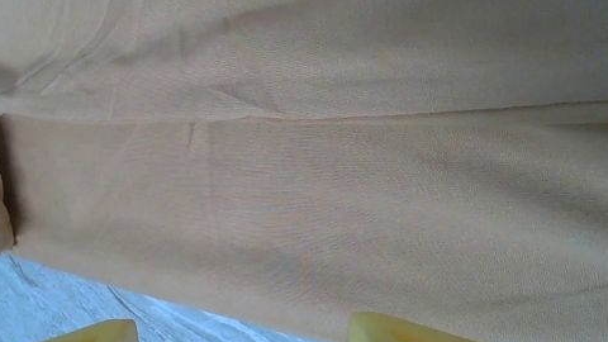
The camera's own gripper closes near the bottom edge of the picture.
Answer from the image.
fingertip move to the fabric at <304, 88>: right: 0.020 meters; up: 0.024 meters; forward: 0.077 meters
